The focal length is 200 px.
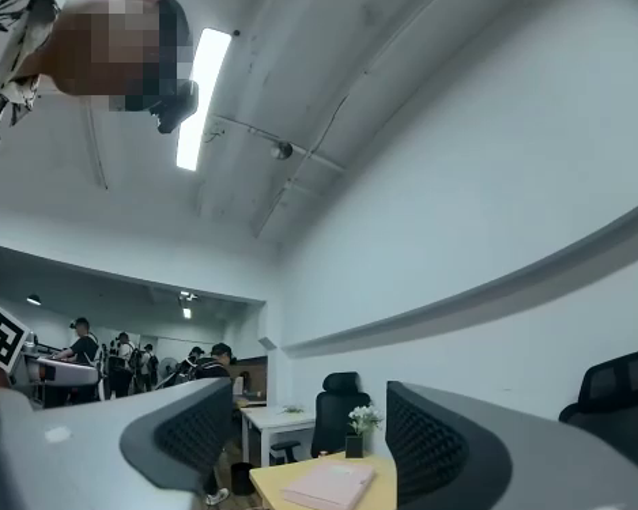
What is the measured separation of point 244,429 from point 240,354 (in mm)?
2869

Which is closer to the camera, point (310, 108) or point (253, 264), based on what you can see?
point (310, 108)

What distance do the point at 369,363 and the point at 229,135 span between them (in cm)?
240.7

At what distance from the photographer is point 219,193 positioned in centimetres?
250.6

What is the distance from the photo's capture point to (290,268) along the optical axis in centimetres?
272.4

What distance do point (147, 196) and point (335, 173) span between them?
2640mm

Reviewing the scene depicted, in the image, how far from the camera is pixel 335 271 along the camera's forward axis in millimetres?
1850

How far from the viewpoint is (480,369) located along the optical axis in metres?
0.79

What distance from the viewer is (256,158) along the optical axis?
215.5 centimetres

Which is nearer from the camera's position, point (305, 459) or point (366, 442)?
point (366, 442)

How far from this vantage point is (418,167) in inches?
51.90

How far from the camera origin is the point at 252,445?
2165 mm

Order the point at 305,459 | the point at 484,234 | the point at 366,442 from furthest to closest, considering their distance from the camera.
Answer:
the point at 305,459, the point at 366,442, the point at 484,234

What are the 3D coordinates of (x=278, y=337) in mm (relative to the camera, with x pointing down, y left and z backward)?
(1076, 530, -2497)

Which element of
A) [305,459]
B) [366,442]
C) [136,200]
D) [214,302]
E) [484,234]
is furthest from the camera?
[214,302]

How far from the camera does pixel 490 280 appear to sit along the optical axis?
0.79 meters

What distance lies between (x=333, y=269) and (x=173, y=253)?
6.858 ft

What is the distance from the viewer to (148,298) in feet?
14.65

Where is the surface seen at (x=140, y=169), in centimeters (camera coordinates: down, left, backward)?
(-120.5, 226.9, -209.6)

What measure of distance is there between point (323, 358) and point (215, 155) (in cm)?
240.1

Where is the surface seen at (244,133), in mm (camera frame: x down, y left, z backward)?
(-1206, 707, -1845)

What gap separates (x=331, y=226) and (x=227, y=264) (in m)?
1.55

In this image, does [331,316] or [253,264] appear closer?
[331,316]
